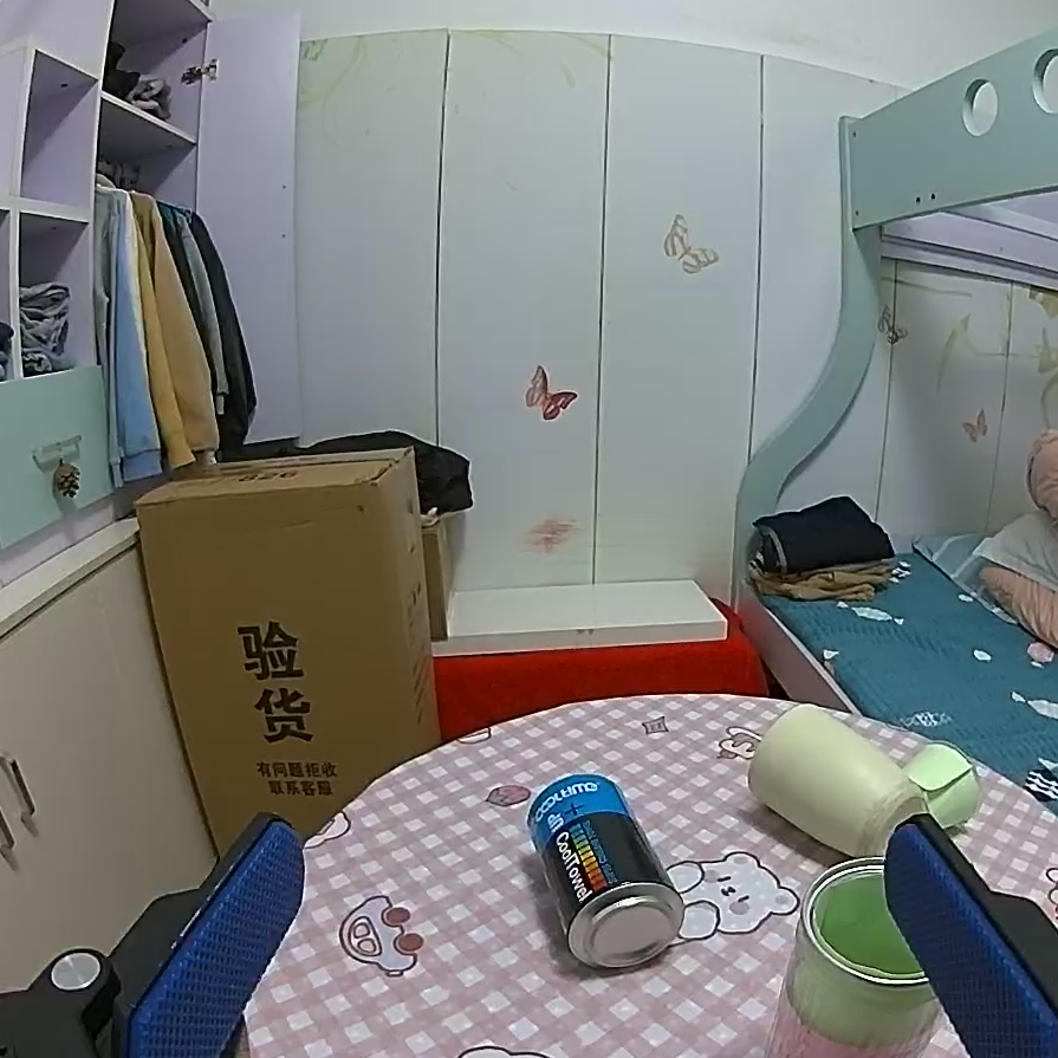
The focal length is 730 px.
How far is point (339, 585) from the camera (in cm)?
109.8
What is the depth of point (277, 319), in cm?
151.9
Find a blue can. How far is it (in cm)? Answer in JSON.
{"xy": [618, 908], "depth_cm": 35.1}
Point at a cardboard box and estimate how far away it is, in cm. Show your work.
Position in the image: (441, 545)
Edge pixels: (433, 513), (444, 637)
Size in pixels = √((444 − 433)² + (637 − 513)²) = 124 px
True size ≈ 27.1 cm
Distance from the camera = focal length × true size / size in pixels = 730 × 27.1 / 124 = 159.5 cm
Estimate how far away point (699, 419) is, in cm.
179.7
